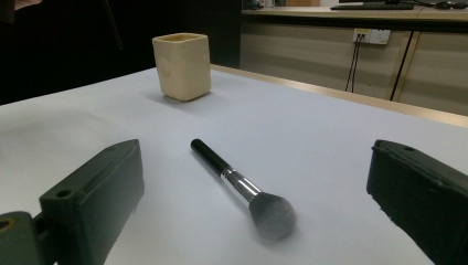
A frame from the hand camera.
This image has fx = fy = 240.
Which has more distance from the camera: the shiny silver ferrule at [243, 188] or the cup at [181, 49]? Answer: cup
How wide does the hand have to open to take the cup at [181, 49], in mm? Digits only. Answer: 93
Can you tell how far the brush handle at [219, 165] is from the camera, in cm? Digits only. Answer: 25.6
